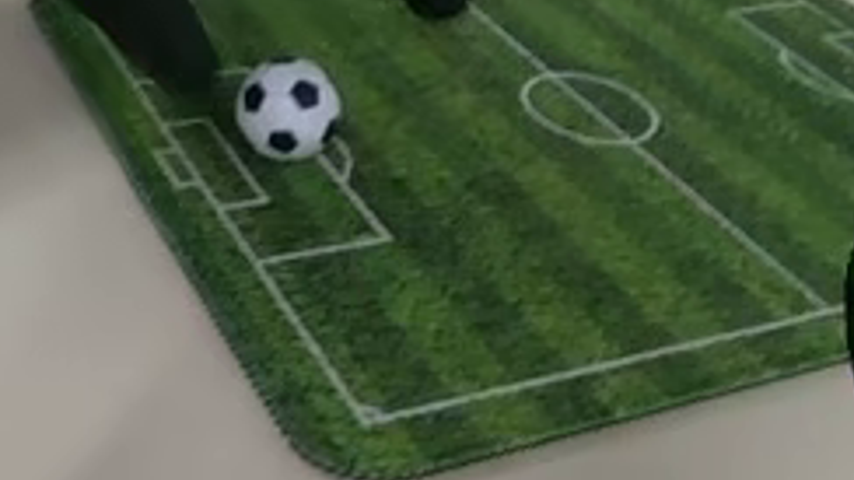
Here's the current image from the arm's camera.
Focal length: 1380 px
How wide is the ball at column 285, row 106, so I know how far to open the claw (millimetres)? roughly 24 millimetres
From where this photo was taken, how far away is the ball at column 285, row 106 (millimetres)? The depth is 311 millimetres.
